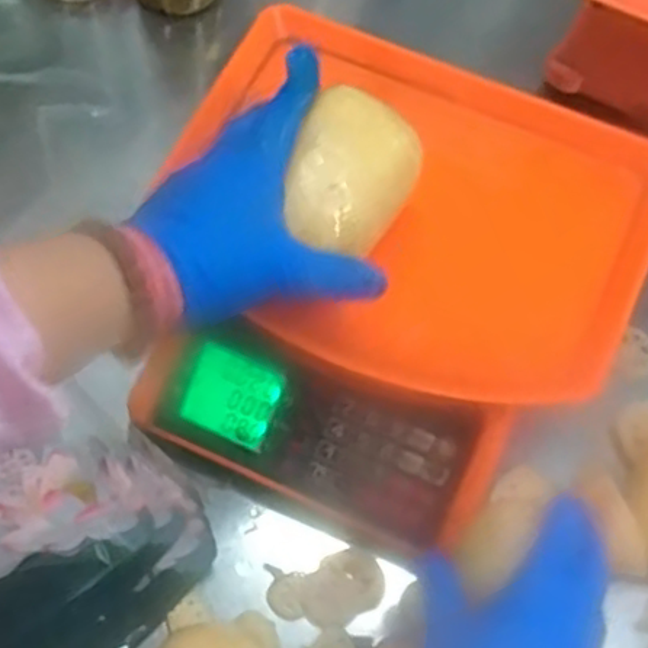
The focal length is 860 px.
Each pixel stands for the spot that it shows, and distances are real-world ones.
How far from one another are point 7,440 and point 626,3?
1.656ft

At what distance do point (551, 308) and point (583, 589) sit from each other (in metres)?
0.160

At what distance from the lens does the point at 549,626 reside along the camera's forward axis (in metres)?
0.437

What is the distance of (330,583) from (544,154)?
0.295m

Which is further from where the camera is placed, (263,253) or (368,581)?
(368,581)

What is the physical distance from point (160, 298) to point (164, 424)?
178mm

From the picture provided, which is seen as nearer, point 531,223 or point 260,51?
point 531,223

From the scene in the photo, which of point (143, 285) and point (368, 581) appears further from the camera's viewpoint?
point (368, 581)

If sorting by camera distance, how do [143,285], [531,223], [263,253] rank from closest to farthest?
[143,285] < [263,253] < [531,223]

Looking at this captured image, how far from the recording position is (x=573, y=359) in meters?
0.501

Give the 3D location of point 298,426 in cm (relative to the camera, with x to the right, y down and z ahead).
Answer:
(-1.7, 6.6, 54.7)

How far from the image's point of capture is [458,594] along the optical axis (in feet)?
1.505

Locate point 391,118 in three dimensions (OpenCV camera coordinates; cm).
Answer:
(3.6, -11.1, 50.6)

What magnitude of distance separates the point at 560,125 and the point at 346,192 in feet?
0.573

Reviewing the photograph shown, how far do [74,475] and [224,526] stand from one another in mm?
107

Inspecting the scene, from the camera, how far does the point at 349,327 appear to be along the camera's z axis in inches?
19.54

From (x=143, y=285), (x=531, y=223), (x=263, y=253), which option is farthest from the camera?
(x=531, y=223)

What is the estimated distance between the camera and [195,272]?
1.450 feet

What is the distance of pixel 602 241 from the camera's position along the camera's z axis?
530 millimetres

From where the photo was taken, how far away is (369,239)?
0.487m

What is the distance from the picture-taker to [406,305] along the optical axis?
507mm

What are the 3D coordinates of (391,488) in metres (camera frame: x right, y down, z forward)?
(0.042, 0.105, 0.542)

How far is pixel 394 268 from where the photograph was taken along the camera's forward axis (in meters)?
0.514
